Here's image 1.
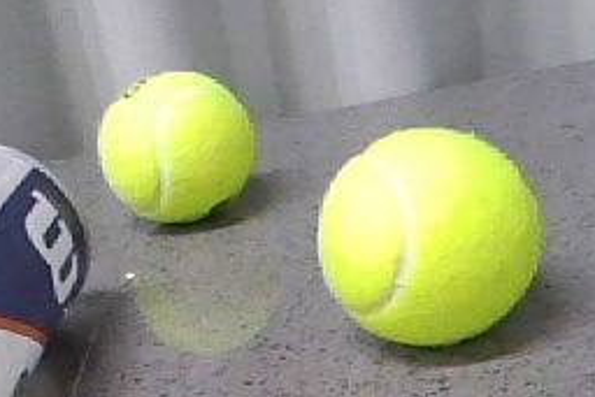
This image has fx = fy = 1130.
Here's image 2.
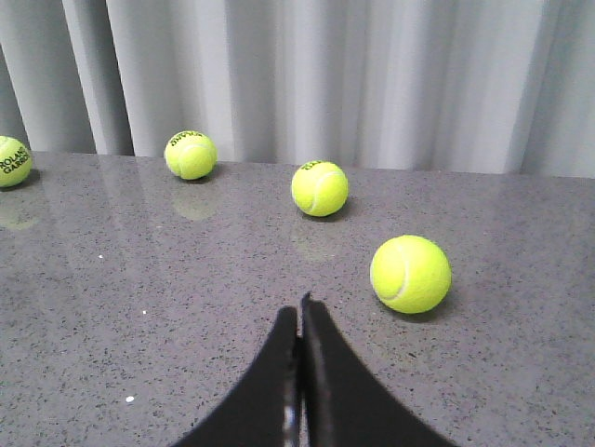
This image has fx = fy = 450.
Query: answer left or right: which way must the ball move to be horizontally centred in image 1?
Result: Left.
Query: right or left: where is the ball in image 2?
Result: Right.
